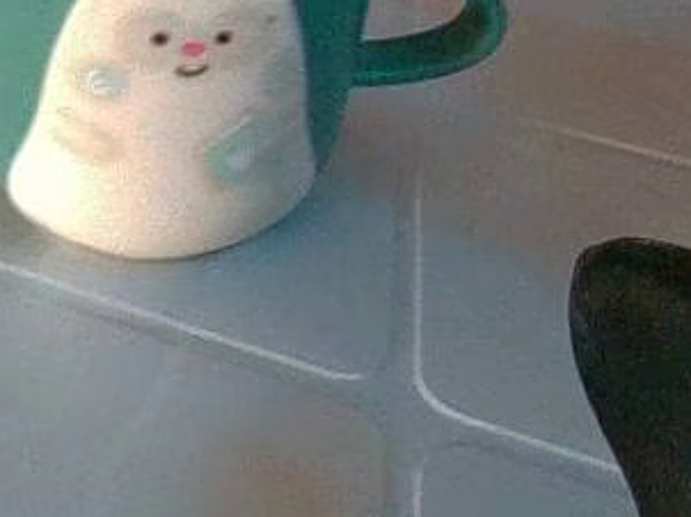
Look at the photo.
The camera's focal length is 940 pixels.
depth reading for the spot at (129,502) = 140 millimeters.
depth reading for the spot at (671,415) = 90 millimeters.
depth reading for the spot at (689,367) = 87 millimeters.
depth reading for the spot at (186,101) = 151 millimeters.
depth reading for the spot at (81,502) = 138 millimeters.
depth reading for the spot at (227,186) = 169 millimeters.
